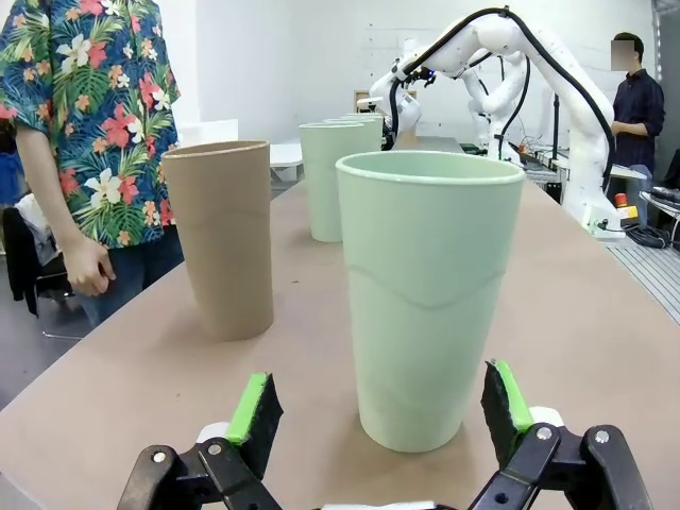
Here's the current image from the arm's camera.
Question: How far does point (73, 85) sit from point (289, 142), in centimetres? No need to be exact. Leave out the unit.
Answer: 283

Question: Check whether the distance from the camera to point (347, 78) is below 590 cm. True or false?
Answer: true

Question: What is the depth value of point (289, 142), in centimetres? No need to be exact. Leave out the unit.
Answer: 328

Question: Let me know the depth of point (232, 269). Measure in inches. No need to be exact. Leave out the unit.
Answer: 12

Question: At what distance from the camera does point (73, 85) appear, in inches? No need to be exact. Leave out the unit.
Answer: 22

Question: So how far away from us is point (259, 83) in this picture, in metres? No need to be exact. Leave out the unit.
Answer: 2.62

